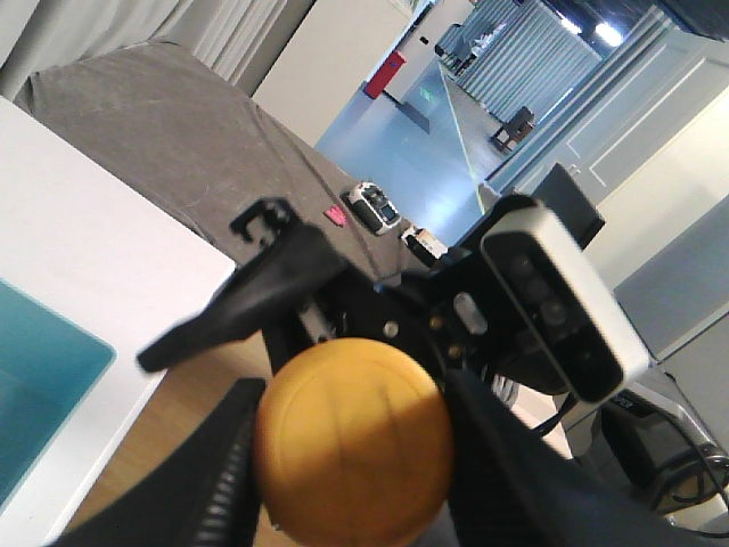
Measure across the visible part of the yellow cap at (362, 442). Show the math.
Actual size ≈ 3.3 cm
Opposite edges: (254, 442), (451, 442)
Apparent size = 451 − 254 = 197 px
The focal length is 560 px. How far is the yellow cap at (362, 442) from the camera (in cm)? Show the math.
Depth = focal length × actual size / apparent size = 560 × 3.3 / 197 = 9.4 cm
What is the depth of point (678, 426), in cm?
43.7
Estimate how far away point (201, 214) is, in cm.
101.7
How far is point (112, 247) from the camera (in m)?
0.80
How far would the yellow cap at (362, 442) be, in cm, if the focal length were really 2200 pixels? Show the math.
Depth = focal length × actual size / apparent size = 2200 × 3.3 / 197 = 36.9 cm
